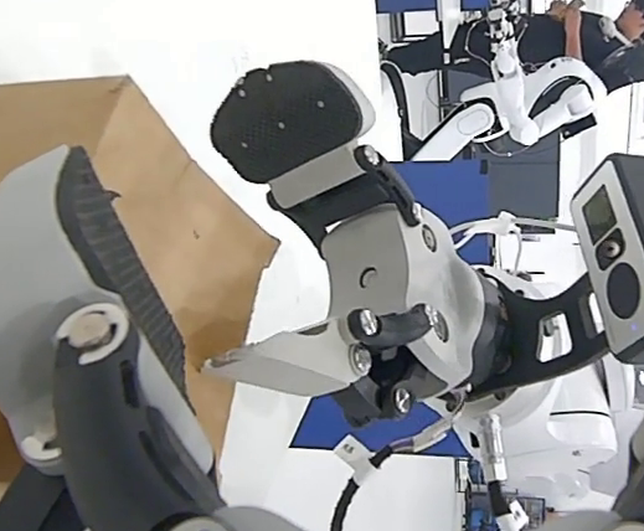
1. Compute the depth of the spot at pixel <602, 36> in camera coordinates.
roughly 2336 mm
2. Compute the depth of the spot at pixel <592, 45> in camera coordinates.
roughly 2363 mm
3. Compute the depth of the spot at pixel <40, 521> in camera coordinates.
roughly 89 mm
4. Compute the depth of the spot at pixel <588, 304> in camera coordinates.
roughly 247 mm
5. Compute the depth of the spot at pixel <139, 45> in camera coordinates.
roughly 269 mm
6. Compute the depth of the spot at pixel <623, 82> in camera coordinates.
roughly 2381 mm
